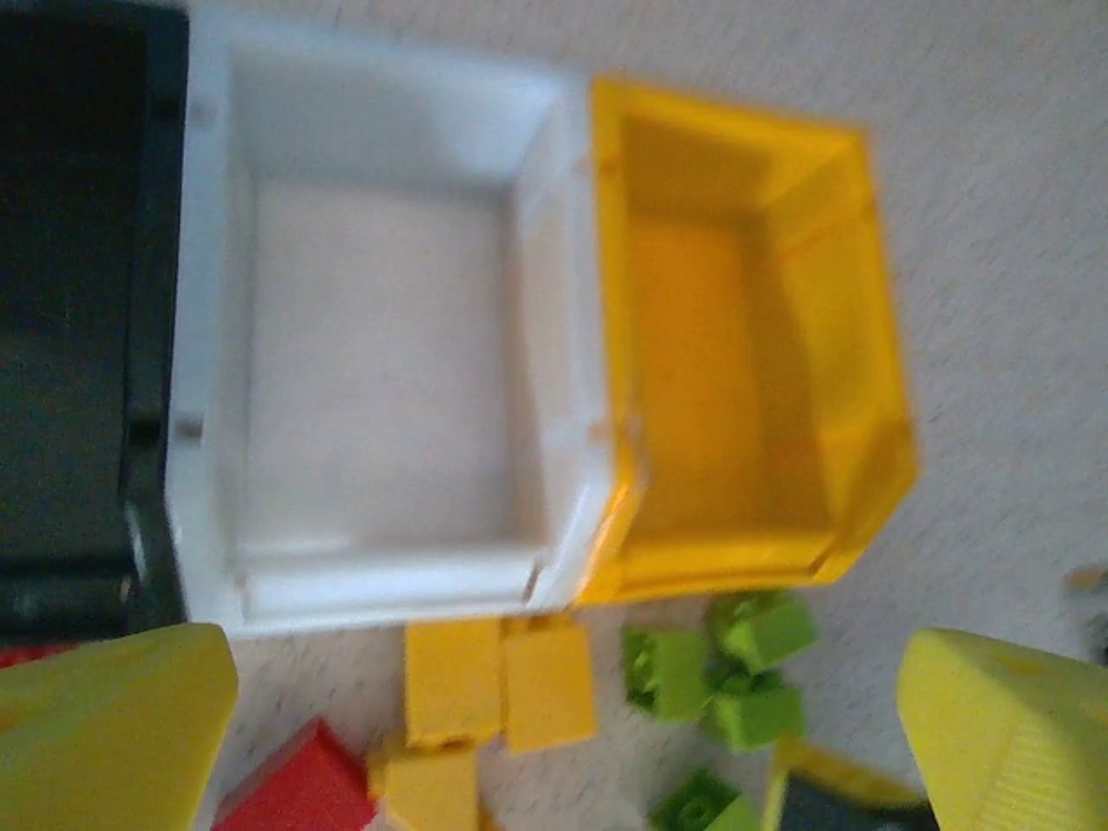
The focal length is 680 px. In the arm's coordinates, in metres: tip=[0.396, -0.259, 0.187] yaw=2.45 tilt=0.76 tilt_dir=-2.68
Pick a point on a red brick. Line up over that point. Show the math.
Red brick: pixel (303, 790)
Going straight down, the gripper lands at: (415, 603)
Offset right in the image ≈ -0.030 m
Offset up in the image ≈ -0.056 m
Image right, in the arm's axes = (cos(yaw), sin(yaw)) = (cos(2.45), sin(2.45)) = (-0.770, 0.638)
Image up, in the arm's axes = (-sin(yaw), cos(yaw)) = (-0.638, -0.770)
Move = offset right · image right + offset up · image up = -0.030 · (-0.770, 0.638) + (-0.056) · (-0.638, -0.770) = (0.059, 0.024) m
New position = tip + move = (0.396, -0.259) + (0.059, 0.024) = (0.455, -0.235) m
Distance to move = √(0.059² + 0.024²) = 0.064 m
Already lined up (within 0.02 m)? 0.064 ≥ 0.02, so no
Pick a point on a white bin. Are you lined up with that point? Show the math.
White bin: pixel (390, 580)
Going straight down, the gripper lands at: (415, 603)
Offset right in the image ≈ -0.008 m
Offset up in the image ≈ 0.006 m
Image right, in the arm's axes = (cos(yaw), sin(yaw)) = (cos(2.45), sin(2.45)) = (-0.770, 0.638)
Image up, in the arm's axes = (-sin(yaw), cos(yaw)) = (-0.638, -0.770)
Move = offset right · image right + offset up · image up = -0.008 · (-0.770, 0.638) + 0.006 · (-0.638, -0.770) = (0.002, -0.010) m
New position = tip + move = (0.396, -0.259) + (0.002, -0.010) = (0.398, -0.269) m
Distance to move = √(0.002² + (-0.010)²) = 0.010 m
Lined up (within 0.02 m)? 0.010 < 0.02, so yes
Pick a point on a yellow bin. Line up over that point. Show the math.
Yellow bin: pixel (726, 563)
Going straight down, the gripper lands at: (415, 603)
Offset right in the image ≈ 0.117 m
Offset up in the image ≈ 0.012 m
Image right, in the arm's axes = (cos(yaw), sin(yaw)) = (cos(2.45), sin(2.45)) = (-0.770, 0.638)
Image up, in the arm's axes = (-sin(yaw), cos(yaw)) = (-0.638, -0.770)
Move = offset right · image right + offset up · image up = 0.117 · (-0.770, 0.638) + 0.012 · (-0.638, -0.770) = (-0.098, 0.065) m
New position = tip + move = (0.396, -0.259) + (-0.098, 0.065) = (0.298, -0.194) m
Distance to move = √((-0.098)² + 0.065²) = 0.118 m
Already lined up (within 0.02 m)? 0.118 ≥ 0.02, so no
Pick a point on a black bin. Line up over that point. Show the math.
Black bin: pixel (70, 347)
Going straight down, the gripper lands at: (415, 603)
Offset right in the image ≈ -0.117 m
Offset up in the image ≈ 0.085 m
Image right, in the arm's axes = (cos(yaw), sin(yaw)) = (cos(2.45), sin(2.45)) = (-0.770, 0.638)
Image up, in the arm's axes = (-sin(yaw), cos(yaw)) = (-0.638, -0.770)
Move = offset right · image right + offset up · image up = -0.117 · (-0.770, 0.638) + 0.085 · (-0.638, -0.770) = (0.036, -0.140) m
New position = tip + move = (0.396, -0.259) + (0.036, -0.140) = (0.432, -0.399) m
Distance to move = √(0.036² + (-0.140)²) = 0.145 m
Already lined up (within 0.02 m)? 0.145 ≥ 0.02, so no
